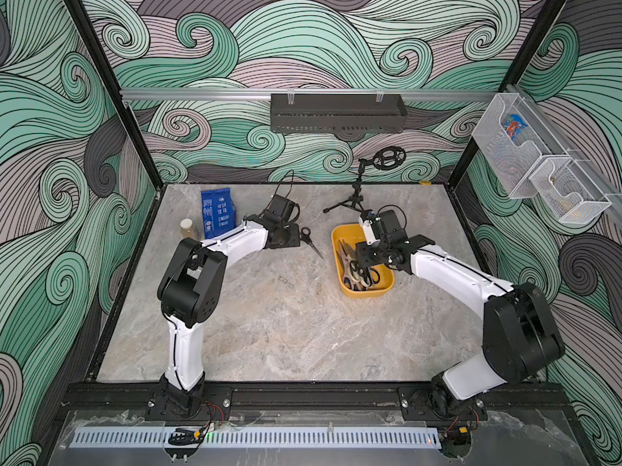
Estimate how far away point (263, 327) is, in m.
0.873
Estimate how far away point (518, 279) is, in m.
0.926
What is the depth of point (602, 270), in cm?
67.9
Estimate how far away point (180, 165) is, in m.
1.215
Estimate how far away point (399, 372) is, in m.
0.801
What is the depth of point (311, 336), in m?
0.856
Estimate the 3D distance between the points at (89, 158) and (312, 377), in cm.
84.6
